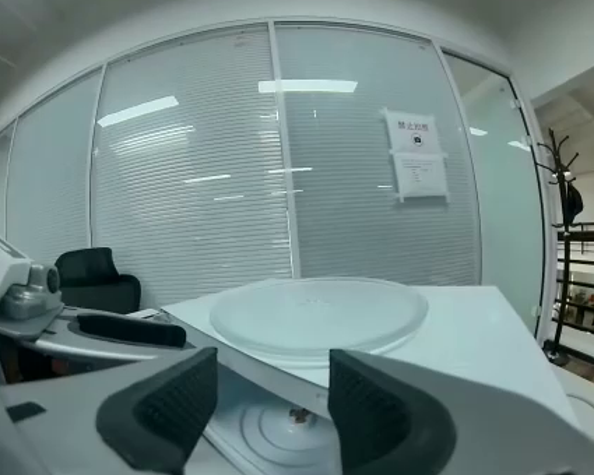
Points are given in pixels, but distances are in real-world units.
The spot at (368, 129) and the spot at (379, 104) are 7.0 inches apart.
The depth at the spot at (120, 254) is 32.2 inches.
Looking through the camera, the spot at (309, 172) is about 37.3 inches away.
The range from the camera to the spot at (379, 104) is 38.8 inches.
